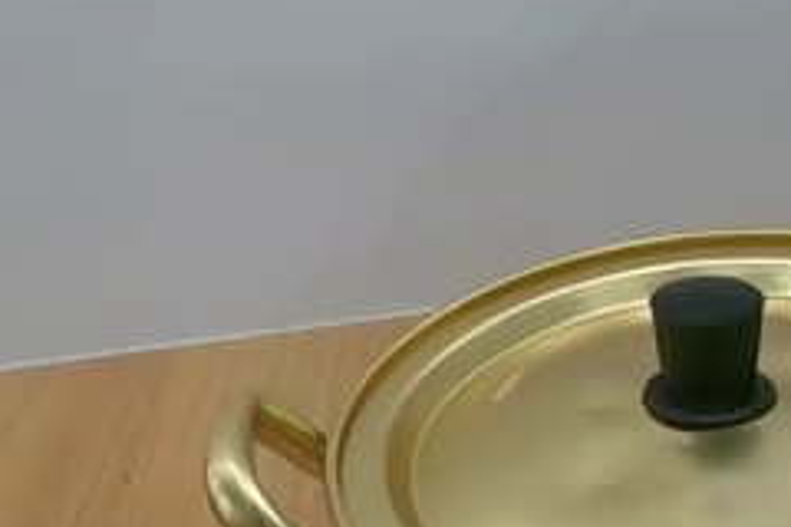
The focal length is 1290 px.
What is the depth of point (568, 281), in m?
0.338
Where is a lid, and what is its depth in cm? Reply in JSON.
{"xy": [690, 462], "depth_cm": 25.9}
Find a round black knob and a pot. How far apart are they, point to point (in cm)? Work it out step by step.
Round black knob: at (706, 321), depth ≈ 25.9 cm
Pot: at (736, 522), depth ≈ 24.3 cm
Offset in the image plane ≈ 3.9 cm
Depth offset = 25.9 - 24.3 = 1.6 cm
Distance = √(offset in the image plane² + depth offset²) = √(3.9² + 1.6²) = 4.2 cm
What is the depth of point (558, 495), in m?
0.262
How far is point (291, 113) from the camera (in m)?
0.464
